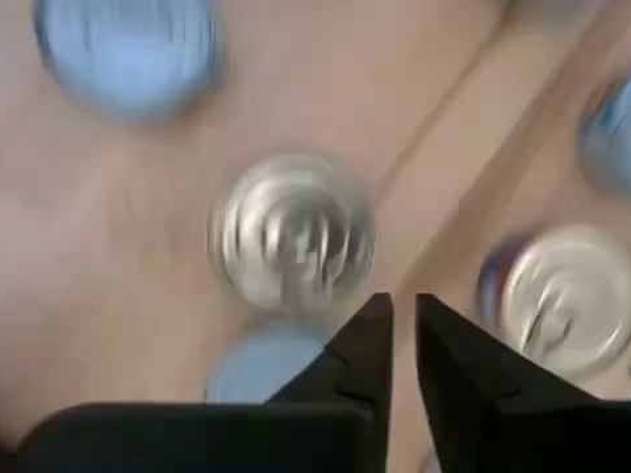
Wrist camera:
[INFO] the silver-lidded tin seen at (291,237) depth estimate (cm): 21.6
[INFO] the silver-lidded tin seen at (291,237) grasp width (cm): 8.0
